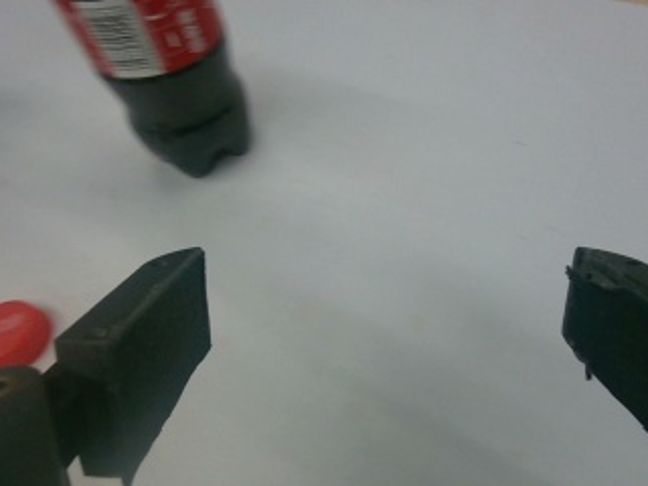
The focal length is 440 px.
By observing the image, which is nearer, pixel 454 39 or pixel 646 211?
pixel 646 211

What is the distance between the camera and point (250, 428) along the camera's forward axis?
15.9cm

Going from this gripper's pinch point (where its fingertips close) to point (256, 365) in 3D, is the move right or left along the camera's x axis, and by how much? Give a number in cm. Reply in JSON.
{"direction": "left", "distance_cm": 4.1}

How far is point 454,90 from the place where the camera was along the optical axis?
248mm

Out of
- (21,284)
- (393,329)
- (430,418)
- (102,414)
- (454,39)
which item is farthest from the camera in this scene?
(454,39)

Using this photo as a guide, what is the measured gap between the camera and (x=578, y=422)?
0.145 m

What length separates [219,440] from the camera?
0.518ft

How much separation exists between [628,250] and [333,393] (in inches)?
5.38

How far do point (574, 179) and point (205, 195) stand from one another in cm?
18.0

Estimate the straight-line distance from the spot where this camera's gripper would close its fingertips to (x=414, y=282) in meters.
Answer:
0.076

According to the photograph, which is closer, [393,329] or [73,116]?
[393,329]

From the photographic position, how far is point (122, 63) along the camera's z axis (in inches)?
7.26

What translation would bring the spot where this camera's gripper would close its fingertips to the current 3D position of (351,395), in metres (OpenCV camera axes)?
(-0.004, 0.048, 0.049)

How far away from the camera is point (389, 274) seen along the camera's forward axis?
187 millimetres

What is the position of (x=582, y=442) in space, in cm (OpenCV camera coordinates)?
(8.6, 6.7, 14.1)

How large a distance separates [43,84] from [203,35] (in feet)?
0.581

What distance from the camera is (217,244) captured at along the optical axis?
208 millimetres

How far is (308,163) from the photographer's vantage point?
230 millimetres

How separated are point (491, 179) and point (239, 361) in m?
0.142

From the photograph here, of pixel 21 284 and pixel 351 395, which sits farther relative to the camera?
pixel 21 284

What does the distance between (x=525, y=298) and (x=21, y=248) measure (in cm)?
23.6

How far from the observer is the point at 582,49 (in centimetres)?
25.5

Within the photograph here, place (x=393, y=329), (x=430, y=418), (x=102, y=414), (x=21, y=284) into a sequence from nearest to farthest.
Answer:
(x=102, y=414) < (x=430, y=418) < (x=393, y=329) < (x=21, y=284)

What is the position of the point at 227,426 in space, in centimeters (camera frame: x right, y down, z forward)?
(-3.5, 6.6, 16.0)

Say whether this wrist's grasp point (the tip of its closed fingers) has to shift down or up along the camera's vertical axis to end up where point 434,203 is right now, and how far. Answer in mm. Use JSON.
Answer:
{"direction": "up", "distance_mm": 27}

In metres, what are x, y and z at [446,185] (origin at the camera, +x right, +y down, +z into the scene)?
(0.059, -0.028, 0.210)

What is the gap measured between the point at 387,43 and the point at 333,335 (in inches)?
7.92
